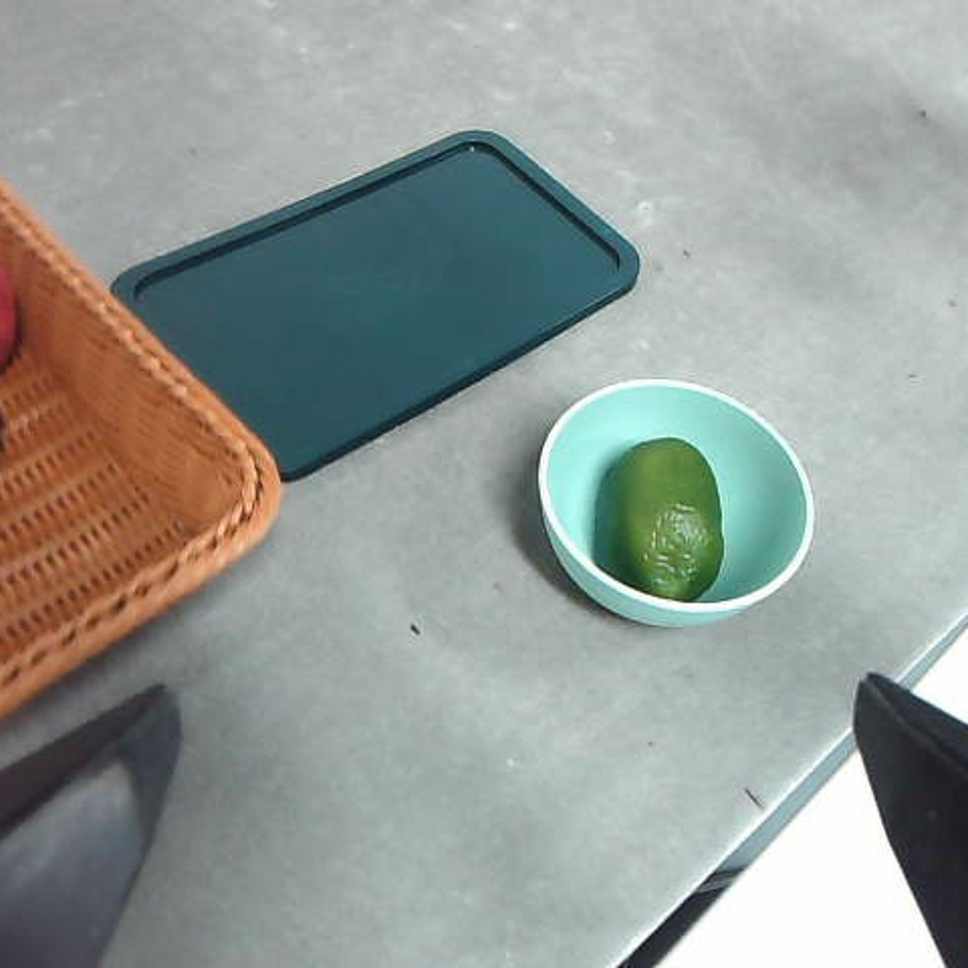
[request] Estimate where the dull green avocado is relative to the camera in 3D, returning x, y, z in inches with axes x right, y down, z forward.
[reply] [2.4, 1.0, 15.7]
